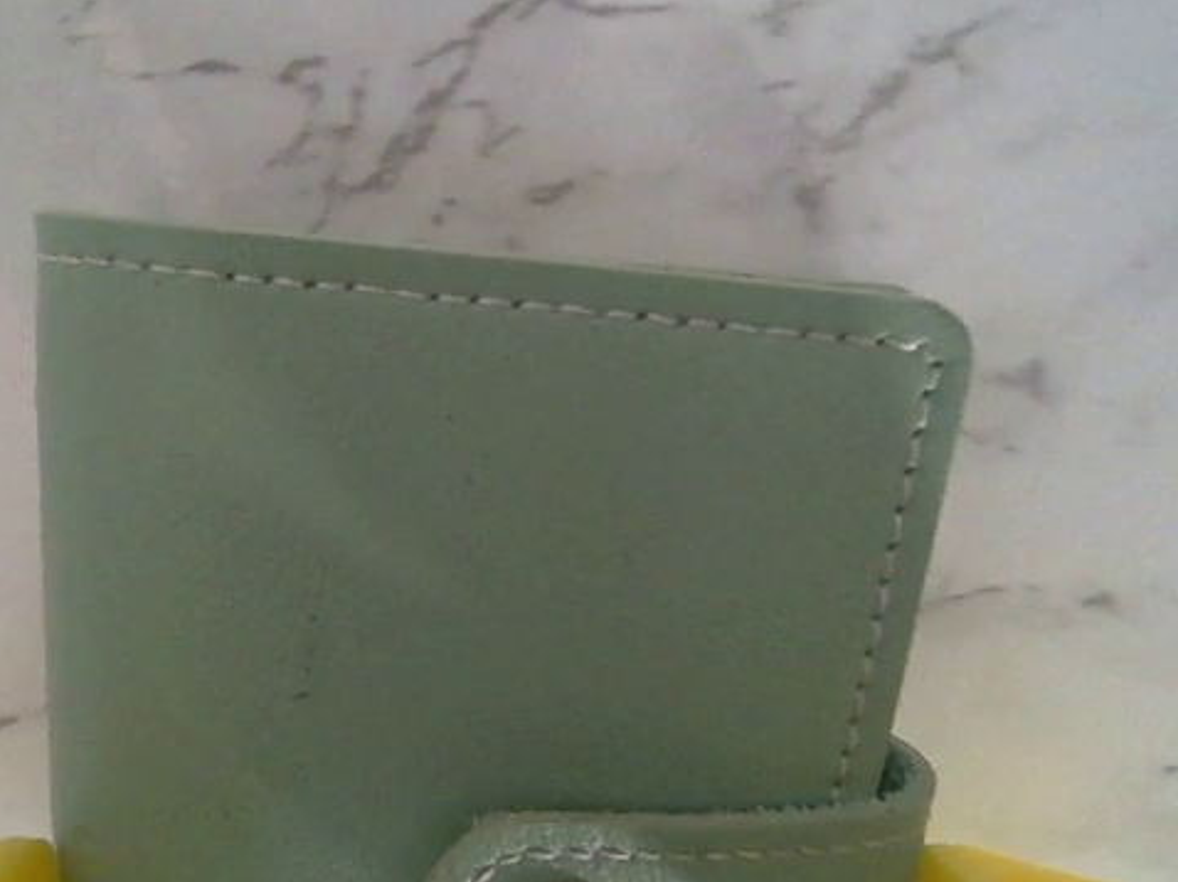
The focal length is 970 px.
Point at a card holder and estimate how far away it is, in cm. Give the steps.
Pixel: (422, 585)
Edge pixels: (48, 657), (905, 657)
Apparent span = 905 − 48 = 857 px
Physical span ≈ 7.0 cm
Depth = focal length × physical span / apparent span = 970 × 7.0 / 857 = 7.9 cm
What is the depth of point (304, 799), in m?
0.079
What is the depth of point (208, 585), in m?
0.075
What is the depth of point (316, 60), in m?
0.085
